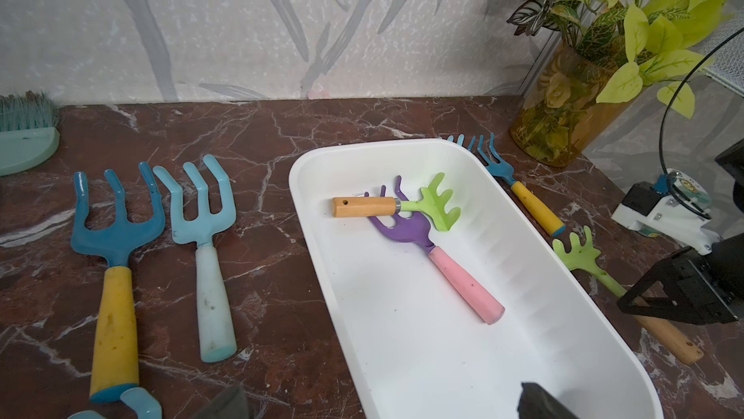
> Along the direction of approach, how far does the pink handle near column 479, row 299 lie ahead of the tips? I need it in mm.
180 millimetres.
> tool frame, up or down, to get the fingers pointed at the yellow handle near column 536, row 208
It's down.
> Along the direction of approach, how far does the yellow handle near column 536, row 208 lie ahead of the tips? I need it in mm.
350 millimetres.
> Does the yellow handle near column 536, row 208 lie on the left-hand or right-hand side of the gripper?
Should be right.
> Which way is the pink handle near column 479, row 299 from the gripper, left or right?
Looks like right.
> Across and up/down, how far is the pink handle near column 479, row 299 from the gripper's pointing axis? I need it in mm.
You'd move 107 millimetres to the right and 100 millimetres down.
